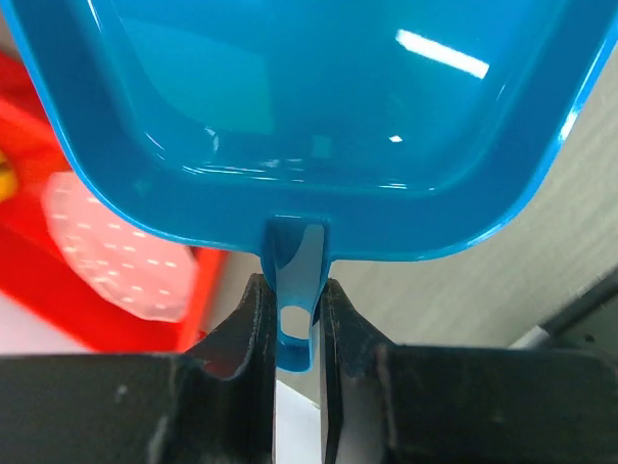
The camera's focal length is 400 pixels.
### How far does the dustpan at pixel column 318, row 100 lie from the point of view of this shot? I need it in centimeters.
Approximately 11.4 cm.

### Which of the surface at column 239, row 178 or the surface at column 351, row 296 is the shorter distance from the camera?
The surface at column 239, row 178.

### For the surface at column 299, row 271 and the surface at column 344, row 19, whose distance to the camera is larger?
The surface at column 299, row 271.

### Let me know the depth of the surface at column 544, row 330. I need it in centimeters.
Approximately 32.0 cm.

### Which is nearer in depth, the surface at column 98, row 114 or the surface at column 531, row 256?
The surface at column 98, row 114.

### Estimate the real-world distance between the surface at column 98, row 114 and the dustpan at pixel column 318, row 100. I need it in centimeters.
Approximately 5.9 cm.

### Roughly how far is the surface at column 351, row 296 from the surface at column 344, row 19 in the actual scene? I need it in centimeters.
Approximately 30.4 cm.

